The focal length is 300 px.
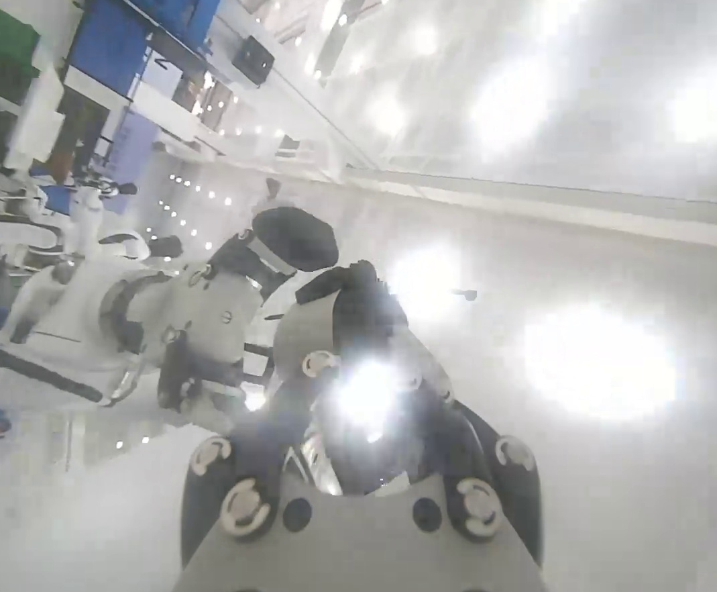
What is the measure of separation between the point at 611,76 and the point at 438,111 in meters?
1.510

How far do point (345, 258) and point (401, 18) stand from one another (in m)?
3.552

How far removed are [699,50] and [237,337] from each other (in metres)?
2.758

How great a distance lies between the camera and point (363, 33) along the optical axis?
15.822 feet

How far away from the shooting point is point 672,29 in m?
1.768

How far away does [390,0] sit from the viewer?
460.6 centimetres

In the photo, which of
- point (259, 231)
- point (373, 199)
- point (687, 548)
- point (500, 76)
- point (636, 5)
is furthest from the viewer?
point (373, 199)

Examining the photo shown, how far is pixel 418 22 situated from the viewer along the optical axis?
3.909 m

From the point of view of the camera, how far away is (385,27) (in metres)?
4.417

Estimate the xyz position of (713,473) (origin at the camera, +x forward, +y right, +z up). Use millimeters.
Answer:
(1222, 1540, -769)

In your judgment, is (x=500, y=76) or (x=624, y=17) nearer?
(x=624, y=17)

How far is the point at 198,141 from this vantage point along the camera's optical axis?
5.987 meters

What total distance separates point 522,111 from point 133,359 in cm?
291.8

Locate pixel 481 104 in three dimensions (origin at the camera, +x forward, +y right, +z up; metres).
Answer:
(2.679, 1.112, 1.714)

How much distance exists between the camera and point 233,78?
380.9 centimetres

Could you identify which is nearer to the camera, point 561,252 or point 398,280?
point 561,252

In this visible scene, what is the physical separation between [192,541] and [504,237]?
8.698ft

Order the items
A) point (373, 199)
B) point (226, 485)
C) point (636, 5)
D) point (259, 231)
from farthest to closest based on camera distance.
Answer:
point (373, 199)
point (636, 5)
point (259, 231)
point (226, 485)

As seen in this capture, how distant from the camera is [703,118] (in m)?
1.470

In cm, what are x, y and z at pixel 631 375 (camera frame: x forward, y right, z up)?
(148.4, 141.4, -41.2)

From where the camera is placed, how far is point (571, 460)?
1590 millimetres

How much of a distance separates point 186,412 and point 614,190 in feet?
7.389
